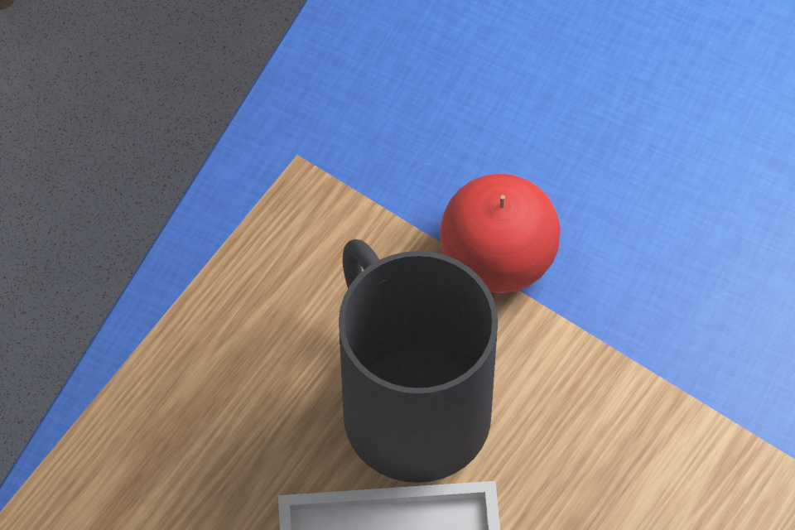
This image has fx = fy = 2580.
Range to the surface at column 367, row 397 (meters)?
1.33
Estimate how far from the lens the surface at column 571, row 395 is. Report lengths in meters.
1.43
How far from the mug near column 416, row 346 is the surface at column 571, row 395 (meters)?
0.09
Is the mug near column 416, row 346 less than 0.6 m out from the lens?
No.
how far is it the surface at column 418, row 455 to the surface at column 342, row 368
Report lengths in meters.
0.07
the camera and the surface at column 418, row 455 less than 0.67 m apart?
No.
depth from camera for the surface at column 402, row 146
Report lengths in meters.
1.50
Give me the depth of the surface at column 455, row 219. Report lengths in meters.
1.42
